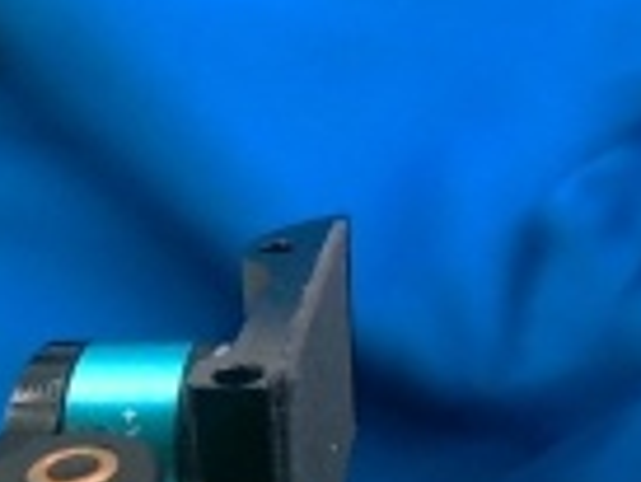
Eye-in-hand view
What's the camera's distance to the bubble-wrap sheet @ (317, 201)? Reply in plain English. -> No bubble-wrap sheet in view, so I can't say.
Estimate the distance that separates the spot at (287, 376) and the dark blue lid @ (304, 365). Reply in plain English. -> I can't see the dark blue lid here.
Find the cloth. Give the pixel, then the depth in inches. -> (517, 11), 8.5 in
